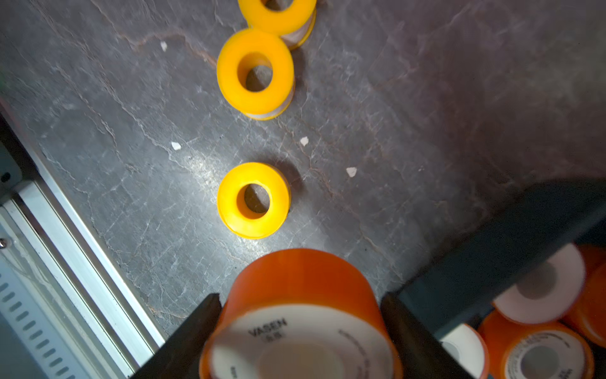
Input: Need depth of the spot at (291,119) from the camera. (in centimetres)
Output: 18.5 cm.
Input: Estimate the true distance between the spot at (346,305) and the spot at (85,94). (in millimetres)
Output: 265 mm.
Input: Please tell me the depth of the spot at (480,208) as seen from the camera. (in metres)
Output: 0.186 m.
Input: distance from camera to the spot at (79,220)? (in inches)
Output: 8.0 in.
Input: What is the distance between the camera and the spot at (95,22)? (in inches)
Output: 7.2 in.
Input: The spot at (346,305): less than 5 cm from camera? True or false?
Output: False.
